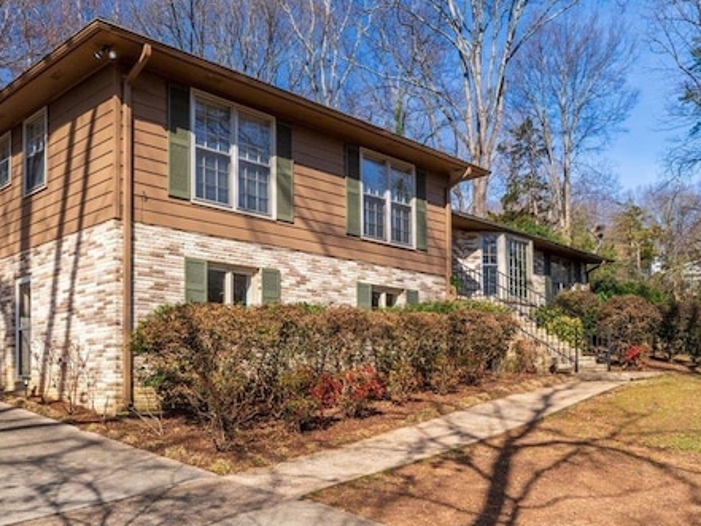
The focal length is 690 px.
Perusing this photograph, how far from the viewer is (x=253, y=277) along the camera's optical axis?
10.9 metres

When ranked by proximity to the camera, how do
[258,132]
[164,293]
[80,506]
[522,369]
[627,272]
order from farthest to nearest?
[627,272] > [522,369] > [258,132] > [164,293] > [80,506]

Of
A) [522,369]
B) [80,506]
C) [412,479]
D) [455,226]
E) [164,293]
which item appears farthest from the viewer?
[455,226]

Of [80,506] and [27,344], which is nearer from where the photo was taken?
[80,506]

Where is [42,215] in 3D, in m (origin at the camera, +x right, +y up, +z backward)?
(-4.86, 0.75, -10.50)

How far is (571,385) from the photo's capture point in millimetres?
12082

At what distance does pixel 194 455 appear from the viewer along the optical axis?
7.00 meters

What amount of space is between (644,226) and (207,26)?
2824cm

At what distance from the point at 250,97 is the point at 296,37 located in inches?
659

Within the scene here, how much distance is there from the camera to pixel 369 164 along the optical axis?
545 inches

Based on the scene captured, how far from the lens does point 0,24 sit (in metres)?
18.8

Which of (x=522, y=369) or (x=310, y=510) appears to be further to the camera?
(x=522, y=369)

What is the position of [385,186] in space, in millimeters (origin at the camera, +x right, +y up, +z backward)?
(704, 1564, -14180)

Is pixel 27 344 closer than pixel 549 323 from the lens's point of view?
Yes

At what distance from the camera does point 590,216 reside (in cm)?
4296

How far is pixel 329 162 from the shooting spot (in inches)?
498

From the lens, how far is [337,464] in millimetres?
6897

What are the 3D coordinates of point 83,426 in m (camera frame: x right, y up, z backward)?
(-3.31, -2.03, -8.33)

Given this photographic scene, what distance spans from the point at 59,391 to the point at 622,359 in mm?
11124

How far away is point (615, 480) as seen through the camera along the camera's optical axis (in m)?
6.64

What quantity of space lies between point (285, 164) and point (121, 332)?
14.0ft

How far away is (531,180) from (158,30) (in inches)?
857

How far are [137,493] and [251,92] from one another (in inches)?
264
